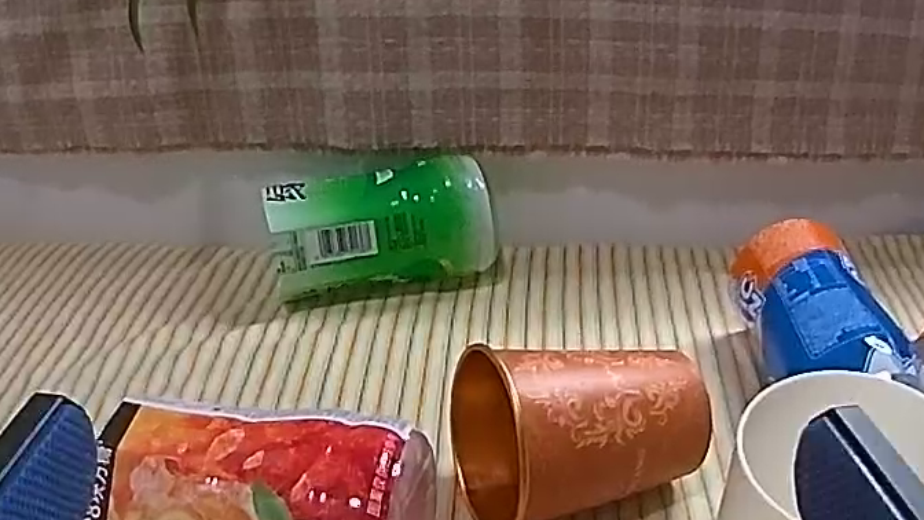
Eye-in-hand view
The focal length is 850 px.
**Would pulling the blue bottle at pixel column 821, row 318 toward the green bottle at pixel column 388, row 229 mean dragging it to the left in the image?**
yes

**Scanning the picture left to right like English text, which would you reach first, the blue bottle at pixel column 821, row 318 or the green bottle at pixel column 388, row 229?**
the green bottle

